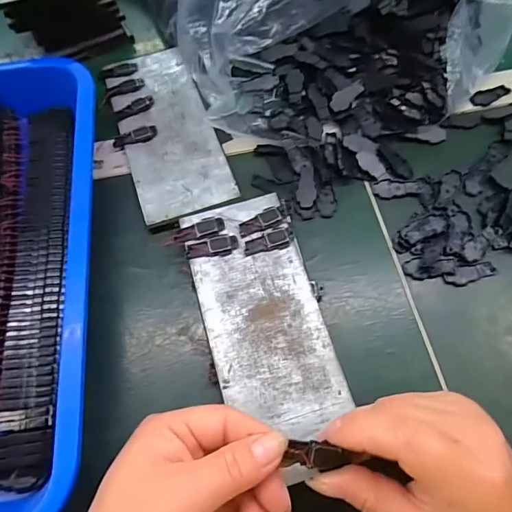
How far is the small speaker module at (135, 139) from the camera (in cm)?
37.6
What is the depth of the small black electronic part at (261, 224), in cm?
32.2
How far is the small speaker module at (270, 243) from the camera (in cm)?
31.7
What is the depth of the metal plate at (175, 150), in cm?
38.6
